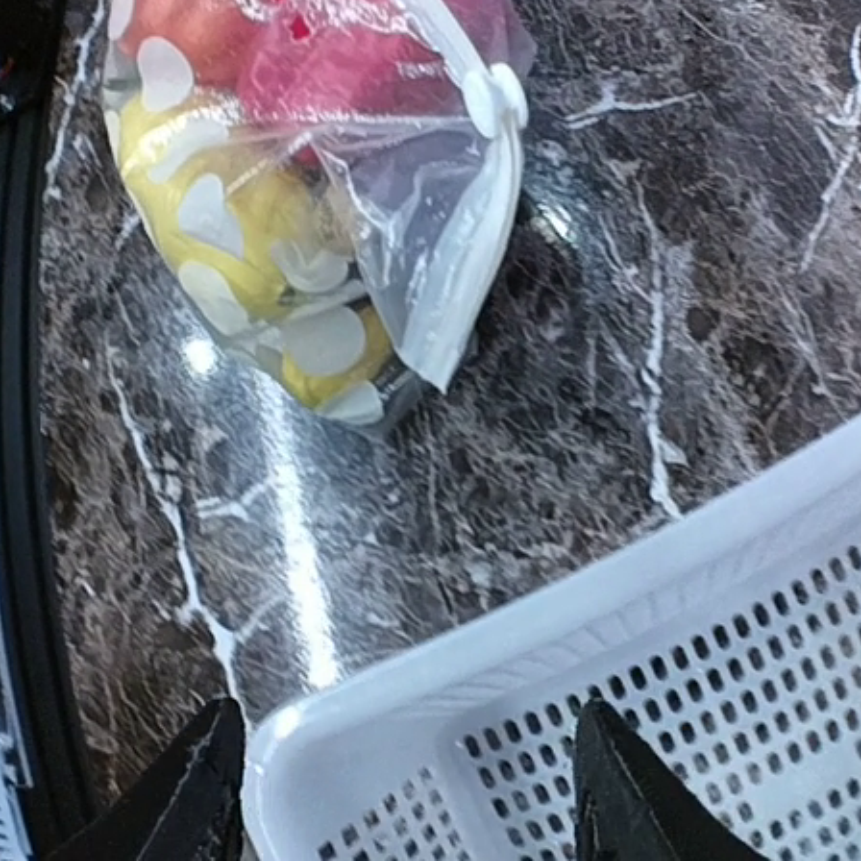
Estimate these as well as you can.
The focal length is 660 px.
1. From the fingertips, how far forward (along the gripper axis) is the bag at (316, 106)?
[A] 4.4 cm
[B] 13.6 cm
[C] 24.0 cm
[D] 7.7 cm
[B]
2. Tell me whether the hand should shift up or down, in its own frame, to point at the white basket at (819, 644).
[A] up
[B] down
[B]
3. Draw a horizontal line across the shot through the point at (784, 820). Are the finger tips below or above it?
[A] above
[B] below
[A]
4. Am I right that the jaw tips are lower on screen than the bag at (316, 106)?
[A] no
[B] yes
[B]
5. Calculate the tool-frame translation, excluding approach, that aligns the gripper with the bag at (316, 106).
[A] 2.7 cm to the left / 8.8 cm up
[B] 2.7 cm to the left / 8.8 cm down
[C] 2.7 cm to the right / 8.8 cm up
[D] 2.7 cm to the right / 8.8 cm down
[A]
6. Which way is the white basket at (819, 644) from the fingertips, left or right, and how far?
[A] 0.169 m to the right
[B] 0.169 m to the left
[A]
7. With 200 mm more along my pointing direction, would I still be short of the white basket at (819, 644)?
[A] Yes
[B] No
[B]
